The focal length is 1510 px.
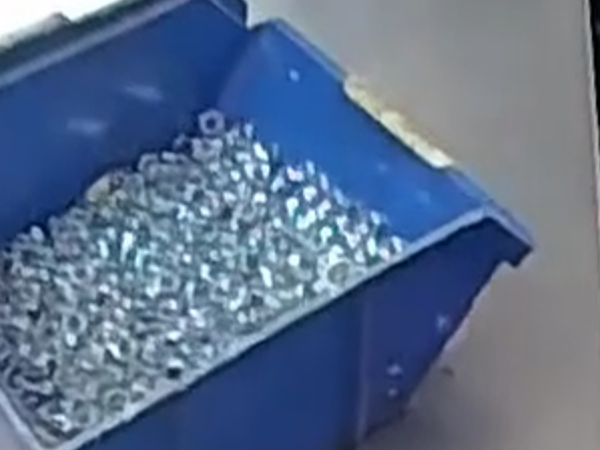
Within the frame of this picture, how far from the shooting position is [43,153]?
418 millimetres

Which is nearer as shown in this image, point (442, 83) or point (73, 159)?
point (73, 159)

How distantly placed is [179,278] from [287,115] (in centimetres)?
5.6

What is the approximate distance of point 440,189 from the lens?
393 millimetres

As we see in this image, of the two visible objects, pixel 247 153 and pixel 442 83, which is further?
pixel 442 83

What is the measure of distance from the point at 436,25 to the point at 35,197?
15.9 centimetres

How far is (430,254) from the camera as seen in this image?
1.153 ft

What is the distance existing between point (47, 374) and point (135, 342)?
0.025 meters

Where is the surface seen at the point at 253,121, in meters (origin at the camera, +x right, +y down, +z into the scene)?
(-0.013, -0.030, 0.437)

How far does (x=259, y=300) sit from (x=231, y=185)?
1.74 inches

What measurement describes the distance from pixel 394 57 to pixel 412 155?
10.3 cm

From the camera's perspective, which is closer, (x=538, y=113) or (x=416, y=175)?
(x=416, y=175)

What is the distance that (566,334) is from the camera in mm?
426

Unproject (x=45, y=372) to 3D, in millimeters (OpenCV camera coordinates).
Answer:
(-67, 39, 395)

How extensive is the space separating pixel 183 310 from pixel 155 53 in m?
0.073

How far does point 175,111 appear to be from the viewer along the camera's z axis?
440 mm

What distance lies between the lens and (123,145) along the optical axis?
0.433 metres

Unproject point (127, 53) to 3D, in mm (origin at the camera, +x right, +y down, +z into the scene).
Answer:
(-48, -47, 417)

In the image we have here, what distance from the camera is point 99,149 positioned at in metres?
0.428

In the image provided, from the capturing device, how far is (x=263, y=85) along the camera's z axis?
43.6cm

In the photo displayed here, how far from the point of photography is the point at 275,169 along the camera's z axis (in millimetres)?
431
